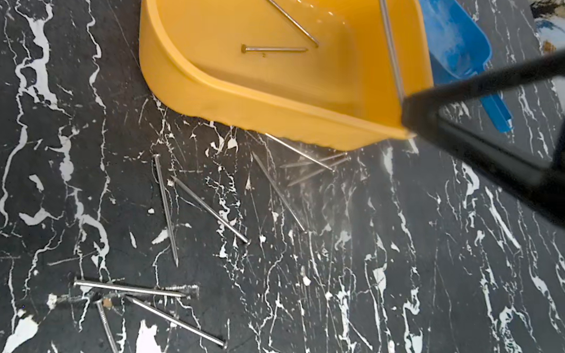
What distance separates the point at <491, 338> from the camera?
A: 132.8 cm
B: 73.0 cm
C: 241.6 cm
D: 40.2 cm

D: 40.2 cm

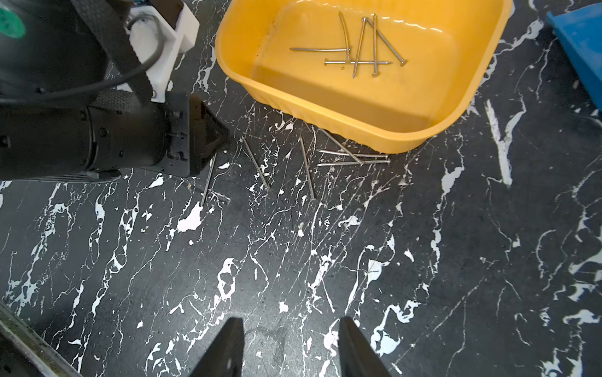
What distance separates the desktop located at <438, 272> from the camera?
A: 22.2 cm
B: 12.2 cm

A: 22.2 cm

